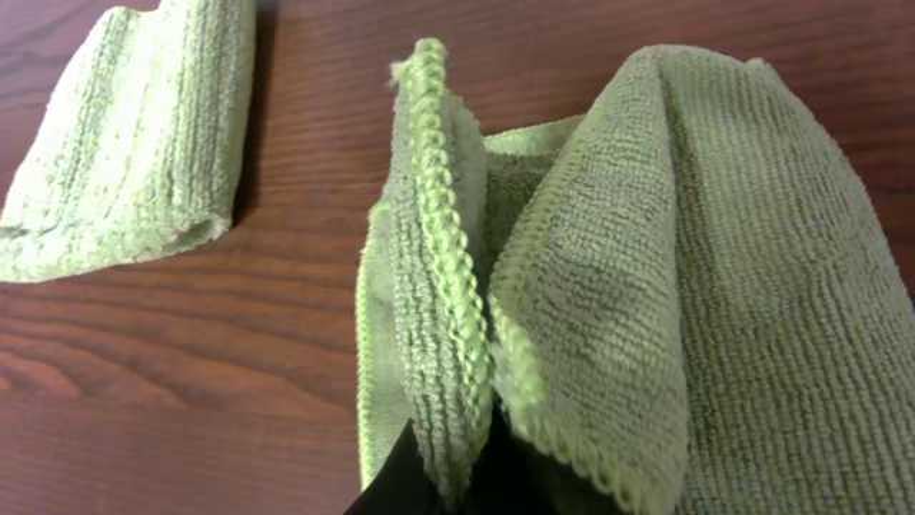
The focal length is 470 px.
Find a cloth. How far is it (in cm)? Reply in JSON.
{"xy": [712, 283], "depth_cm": 10.3}
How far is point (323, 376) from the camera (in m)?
0.177
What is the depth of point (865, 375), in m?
0.089
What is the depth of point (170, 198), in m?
0.196
